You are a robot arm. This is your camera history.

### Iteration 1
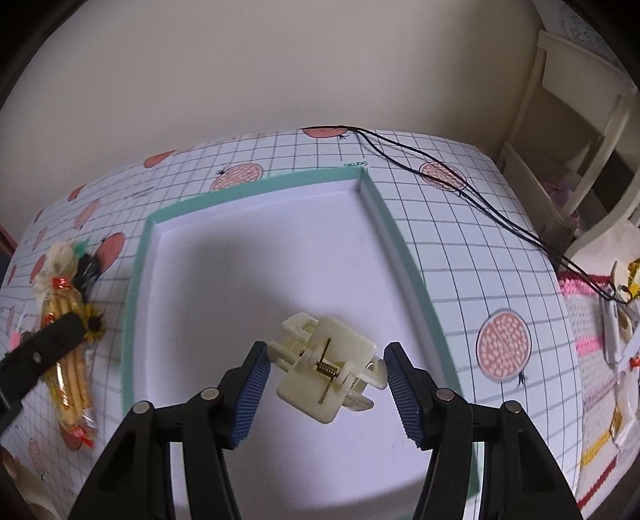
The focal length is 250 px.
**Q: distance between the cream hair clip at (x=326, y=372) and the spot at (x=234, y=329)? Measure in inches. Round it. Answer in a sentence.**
The distance of the cream hair clip at (x=326, y=372) from the spot at (x=234, y=329) is about 4 in.


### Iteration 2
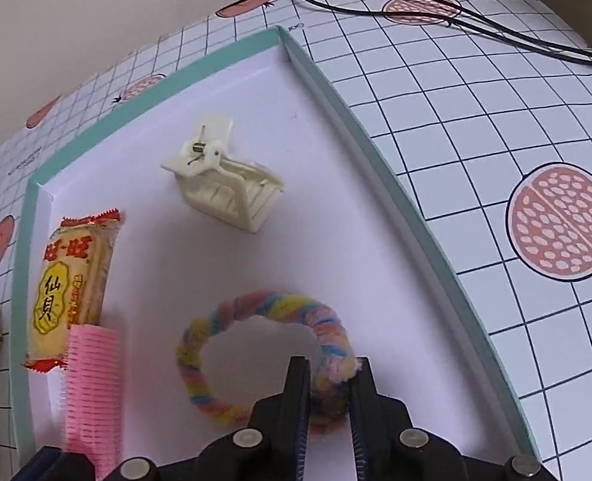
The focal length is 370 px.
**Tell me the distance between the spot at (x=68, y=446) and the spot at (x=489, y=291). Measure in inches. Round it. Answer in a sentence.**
The vector from the spot at (x=68, y=446) to the spot at (x=489, y=291) has a length of 8 in.

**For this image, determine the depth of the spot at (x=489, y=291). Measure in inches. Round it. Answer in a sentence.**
From the lens, the spot at (x=489, y=291) is about 6 in away.

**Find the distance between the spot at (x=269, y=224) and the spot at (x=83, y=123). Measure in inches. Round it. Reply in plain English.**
Straight-line distance, the spot at (x=269, y=224) to the spot at (x=83, y=123): 10 in.

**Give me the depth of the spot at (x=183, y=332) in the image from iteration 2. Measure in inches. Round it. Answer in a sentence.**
Measured from the camera, the spot at (x=183, y=332) in the image from iteration 2 is 7 in away.

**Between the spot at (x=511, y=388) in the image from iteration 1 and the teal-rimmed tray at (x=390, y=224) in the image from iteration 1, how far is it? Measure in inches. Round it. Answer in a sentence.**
The real-world distance between the teal-rimmed tray at (x=390, y=224) in the image from iteration 1 and the spot at (x=511, y=388) in the image from iteration 1 is approximately 7 in.

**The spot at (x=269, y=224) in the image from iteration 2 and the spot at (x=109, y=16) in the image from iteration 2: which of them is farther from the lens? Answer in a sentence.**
Comparing the spot at (x=269, y=224) in the image from iteration 2 with the spot at (x=109, y=16) in the image from iteration 2, the object at greater depth is the spot at (x=109, y=16) in the image from iteration 2.

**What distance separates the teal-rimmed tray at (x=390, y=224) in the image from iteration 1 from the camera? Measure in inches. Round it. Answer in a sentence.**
The distance from the camera to the teal-rimmed tray at (x=390, y=224) in the image from iteration 1 is 8 in.

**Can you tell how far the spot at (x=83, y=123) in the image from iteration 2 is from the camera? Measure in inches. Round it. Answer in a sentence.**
The picture puts the spot at (x=83, y=123) in the image from iteration 2 at a depth of 12 in.

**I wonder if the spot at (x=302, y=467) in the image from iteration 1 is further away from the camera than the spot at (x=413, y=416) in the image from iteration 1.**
yep

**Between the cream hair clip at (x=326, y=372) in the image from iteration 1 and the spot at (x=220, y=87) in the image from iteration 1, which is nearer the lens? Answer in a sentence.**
Checking the spot at (x=220, y=87) in the image from iteration 1 against the cream hair clip at (x=326, y=372) in the image from iteration 1, the one with less depth is the cream hair clip at (x=326, y=372) in the image from iteration 1.

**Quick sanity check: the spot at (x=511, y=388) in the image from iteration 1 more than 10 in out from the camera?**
nope

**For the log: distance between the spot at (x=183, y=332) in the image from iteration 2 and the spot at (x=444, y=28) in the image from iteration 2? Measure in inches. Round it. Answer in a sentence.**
The vector from the spot at (x=183, y=332) in the image from iteration 2 to the spot at (x=444, y=28) in the image from iteration 2 has a length of 11 in.

